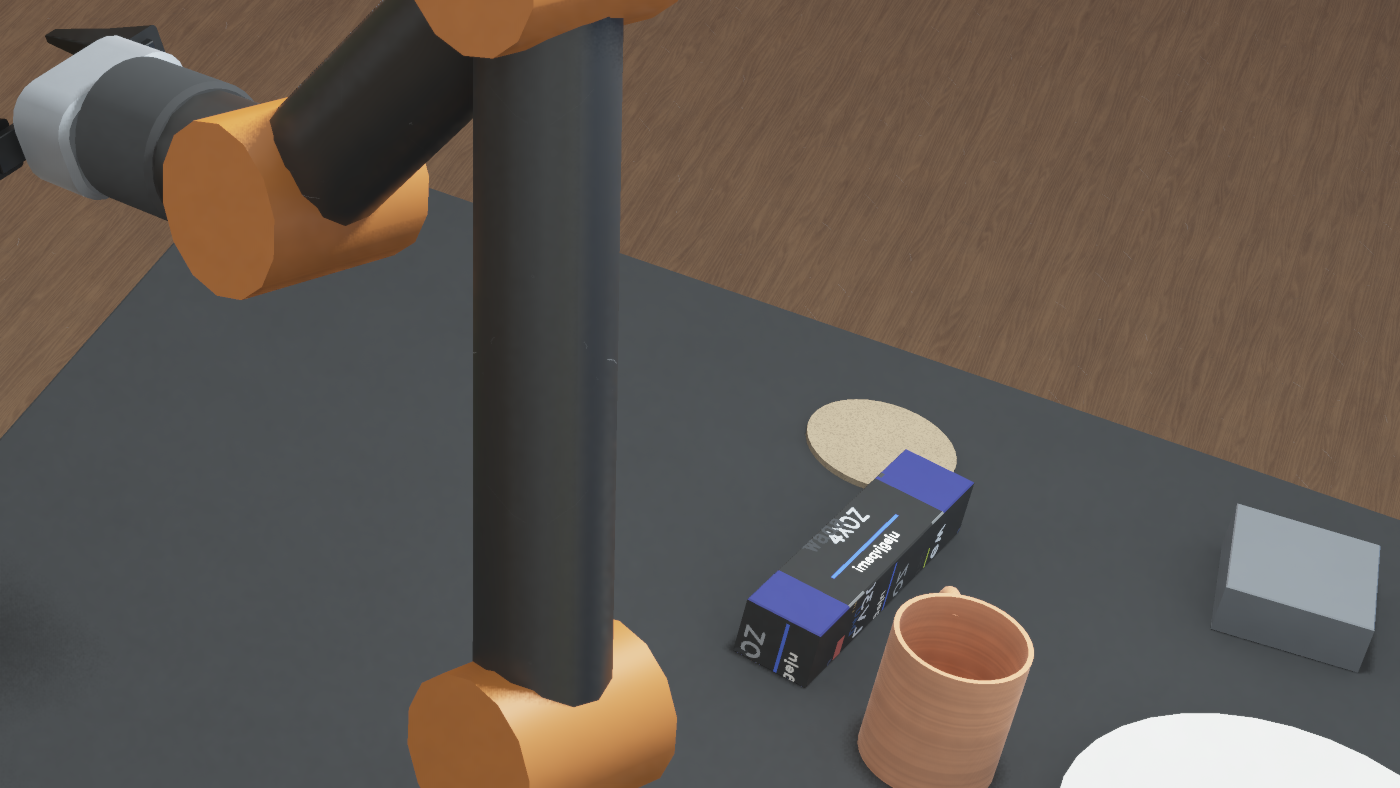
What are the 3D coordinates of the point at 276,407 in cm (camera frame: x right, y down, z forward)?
(-24.8, 0.8, 212.0)

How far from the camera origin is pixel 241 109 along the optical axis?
1.73m

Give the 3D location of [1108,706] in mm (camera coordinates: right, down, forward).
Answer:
(231, 177, 2053)

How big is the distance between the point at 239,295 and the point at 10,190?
7.362ft

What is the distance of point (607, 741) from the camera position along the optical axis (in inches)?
66.76

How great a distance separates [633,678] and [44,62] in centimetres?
257.5

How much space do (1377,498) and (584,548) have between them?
96.45 inches

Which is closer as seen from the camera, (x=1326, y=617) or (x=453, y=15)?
(x=453, y=15)

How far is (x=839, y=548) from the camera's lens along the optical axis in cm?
205.8

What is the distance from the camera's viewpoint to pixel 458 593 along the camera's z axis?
2.01 metres

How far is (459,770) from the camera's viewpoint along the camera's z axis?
5.579 ft

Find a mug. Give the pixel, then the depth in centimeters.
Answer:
(945,693), 191.0 centimeters

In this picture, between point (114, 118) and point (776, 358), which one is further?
point (776, 358)

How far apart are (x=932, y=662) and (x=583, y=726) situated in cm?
35.3

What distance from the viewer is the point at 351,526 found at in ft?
6.69

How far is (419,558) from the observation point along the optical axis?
2029 millimetres

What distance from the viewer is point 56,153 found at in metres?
1.82
